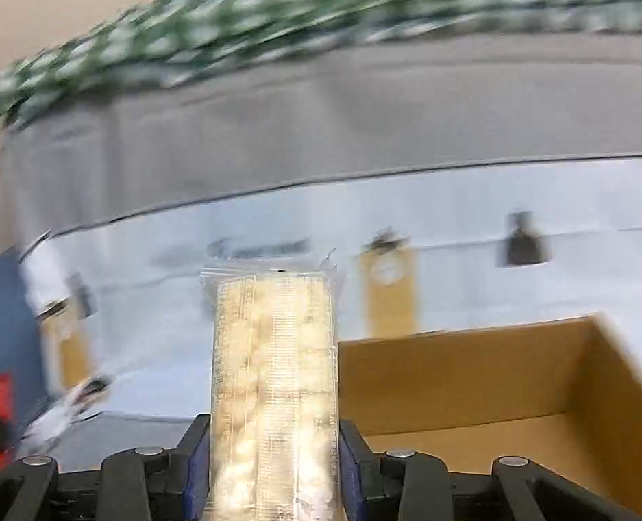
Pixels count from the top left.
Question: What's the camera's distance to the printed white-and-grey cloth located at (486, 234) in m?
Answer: About 0.598 m.

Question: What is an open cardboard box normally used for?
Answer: It is normally used for storing or carrying things.

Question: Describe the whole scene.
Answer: A two-fingered black gripper holds up a clear plastic packet with pale, cream-coloured contents. Behind it is a white surface with blurry printed pictures, bordered by a grey band, with green-and-white checked fabric at the top. An open brown cardboard box sits on the right.

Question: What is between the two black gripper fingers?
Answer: A clear plastic packet with pale, cream-coloured contents is between them.

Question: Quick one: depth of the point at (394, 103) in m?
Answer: The camera is 0.598 m from the point at (394, 103).

